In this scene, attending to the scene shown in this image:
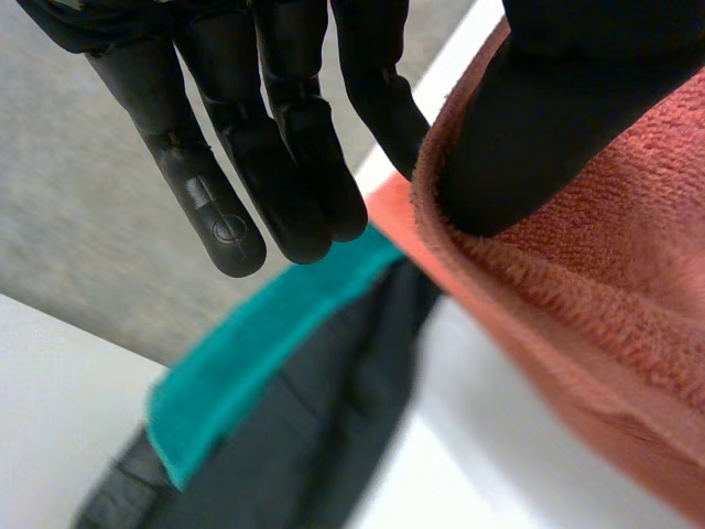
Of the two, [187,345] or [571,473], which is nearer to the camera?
[571,473]

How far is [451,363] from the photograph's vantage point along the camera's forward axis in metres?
0.270

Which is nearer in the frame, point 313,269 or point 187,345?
point 313,269

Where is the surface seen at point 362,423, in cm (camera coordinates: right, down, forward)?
(0.6, 9.7, 26.8)

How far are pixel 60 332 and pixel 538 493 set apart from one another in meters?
0.583

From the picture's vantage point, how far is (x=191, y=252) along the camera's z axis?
60.4cm

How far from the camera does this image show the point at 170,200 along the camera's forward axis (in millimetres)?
576

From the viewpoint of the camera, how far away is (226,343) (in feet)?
1.077

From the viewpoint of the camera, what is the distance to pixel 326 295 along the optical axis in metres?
0.319

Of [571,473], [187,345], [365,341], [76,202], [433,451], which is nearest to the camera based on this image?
[571,473]

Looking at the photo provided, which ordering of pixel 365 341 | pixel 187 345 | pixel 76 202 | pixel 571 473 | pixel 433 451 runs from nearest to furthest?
1. pixel 571 473
2. pixel 433 451
3. pixel 365 341
4. pixel 76 202
5. pixel 187 345

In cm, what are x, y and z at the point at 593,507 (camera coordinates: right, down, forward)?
(9.6, 9.6, 17.2)

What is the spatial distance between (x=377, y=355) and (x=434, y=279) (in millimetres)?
69

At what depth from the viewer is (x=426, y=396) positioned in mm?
270

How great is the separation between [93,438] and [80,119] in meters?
0.372

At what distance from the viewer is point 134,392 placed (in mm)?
548

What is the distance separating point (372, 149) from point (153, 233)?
330mm

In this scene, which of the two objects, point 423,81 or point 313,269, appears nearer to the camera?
point 313,269

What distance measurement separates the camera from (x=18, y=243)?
53.6 centimetres

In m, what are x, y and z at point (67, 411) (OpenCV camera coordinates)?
(-0.317, 0.159, 0.476)

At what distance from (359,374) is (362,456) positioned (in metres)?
0.050

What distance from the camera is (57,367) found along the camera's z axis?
51.2cm

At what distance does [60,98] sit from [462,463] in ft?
1.899
